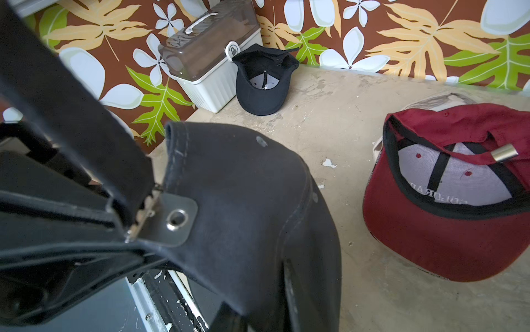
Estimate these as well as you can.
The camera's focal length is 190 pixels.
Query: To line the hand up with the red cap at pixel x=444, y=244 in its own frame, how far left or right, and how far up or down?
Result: right by 9.6 inches / down by 4.5 inches
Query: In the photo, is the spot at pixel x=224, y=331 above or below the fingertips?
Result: below
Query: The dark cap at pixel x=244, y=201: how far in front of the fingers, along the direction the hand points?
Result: about 0.2 inches
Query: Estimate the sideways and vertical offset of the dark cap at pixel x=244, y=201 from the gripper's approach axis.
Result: left by 0.4 inches / up by 1.5 inches
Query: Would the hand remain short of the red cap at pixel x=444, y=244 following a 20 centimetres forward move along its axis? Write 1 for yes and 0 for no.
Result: 0
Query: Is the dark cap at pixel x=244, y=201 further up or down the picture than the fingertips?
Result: up
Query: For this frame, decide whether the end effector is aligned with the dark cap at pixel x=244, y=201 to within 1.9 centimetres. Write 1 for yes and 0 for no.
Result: 0
